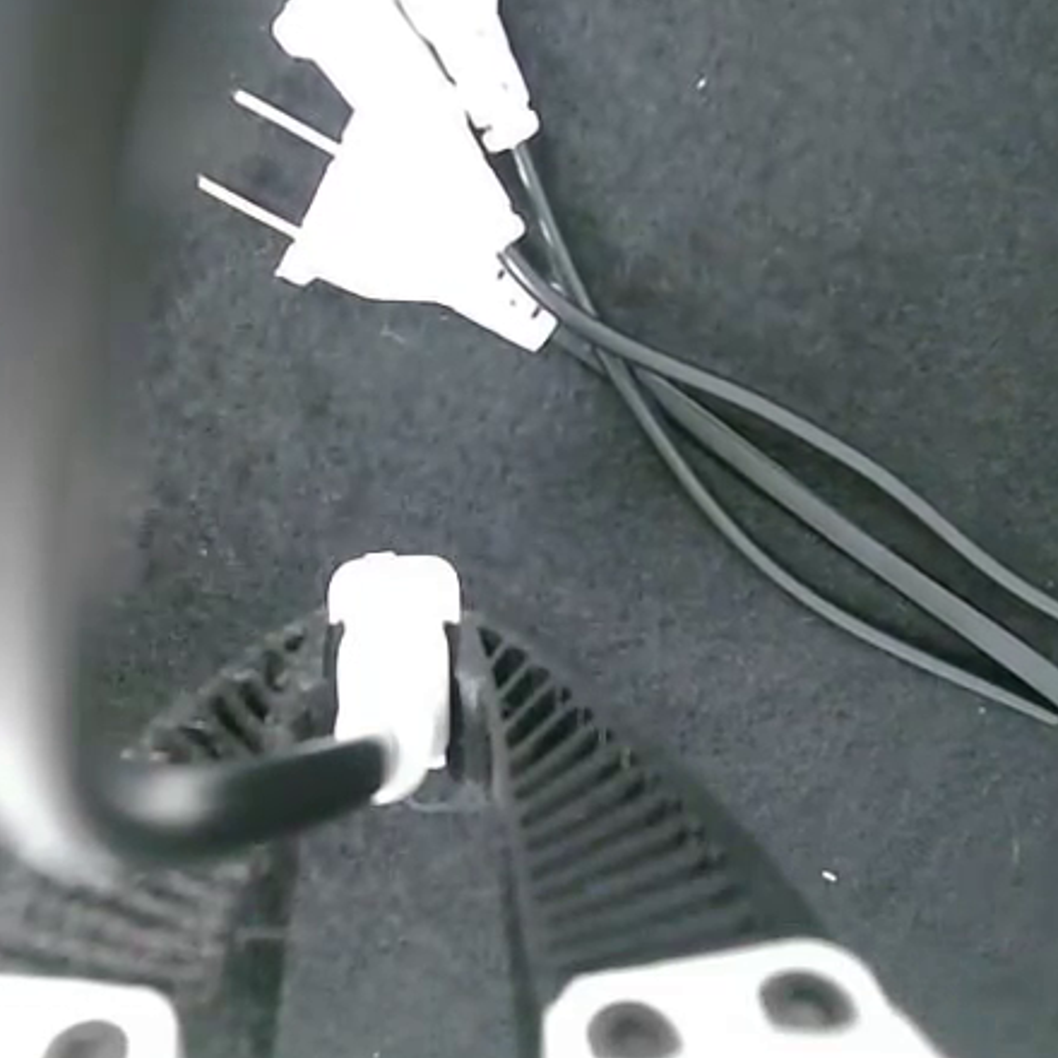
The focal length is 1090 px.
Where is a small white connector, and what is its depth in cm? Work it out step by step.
Position in the image: (395, 604)
Opposite edges: (337, 679), (450, 679)
Apparent span = 450 - 337 = 113 px
True span: about 1.3 cm
Distance from the camera = focal length * true span / apparent span = 1090 * 1.3 / 113 = 12.5 cm
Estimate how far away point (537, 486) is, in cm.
16.8
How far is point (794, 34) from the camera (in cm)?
15.1
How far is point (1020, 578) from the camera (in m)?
0.172
